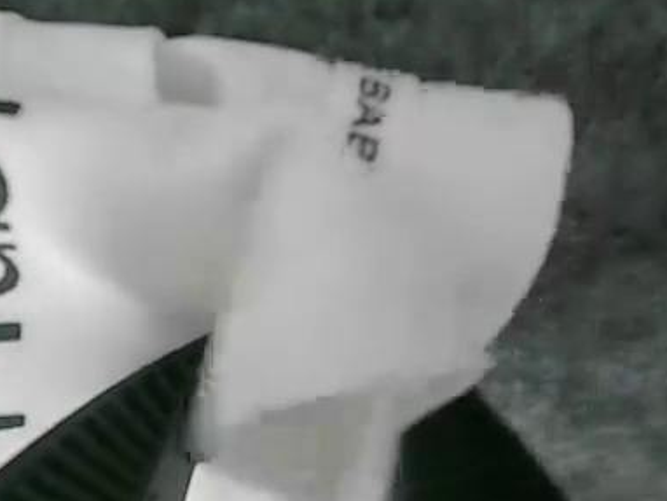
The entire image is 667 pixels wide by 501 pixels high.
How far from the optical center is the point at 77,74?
92 millimetres

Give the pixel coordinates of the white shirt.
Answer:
(53, 212)

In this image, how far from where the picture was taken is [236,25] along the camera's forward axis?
96mm

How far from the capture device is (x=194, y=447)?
115mm

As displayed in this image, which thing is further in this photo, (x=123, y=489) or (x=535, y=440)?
(x=535, y=440)

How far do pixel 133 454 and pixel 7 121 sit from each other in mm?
44

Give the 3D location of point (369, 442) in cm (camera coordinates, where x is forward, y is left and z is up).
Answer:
(11.0, -0.5, -2.6)

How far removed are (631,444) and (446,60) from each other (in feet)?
0.237

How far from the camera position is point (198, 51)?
9.4 centimetres

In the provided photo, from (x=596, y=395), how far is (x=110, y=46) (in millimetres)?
89

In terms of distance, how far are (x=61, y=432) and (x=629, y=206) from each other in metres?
0.082

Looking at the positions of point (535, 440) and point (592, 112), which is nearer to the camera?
point (592, 112)

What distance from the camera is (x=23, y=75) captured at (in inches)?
3.59

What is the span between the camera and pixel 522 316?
0.119 meters

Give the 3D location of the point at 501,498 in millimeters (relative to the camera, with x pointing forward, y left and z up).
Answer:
(96, -20, -29)

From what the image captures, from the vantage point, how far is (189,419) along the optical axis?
114mm

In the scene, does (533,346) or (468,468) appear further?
(533,346)

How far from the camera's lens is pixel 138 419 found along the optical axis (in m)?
0.106
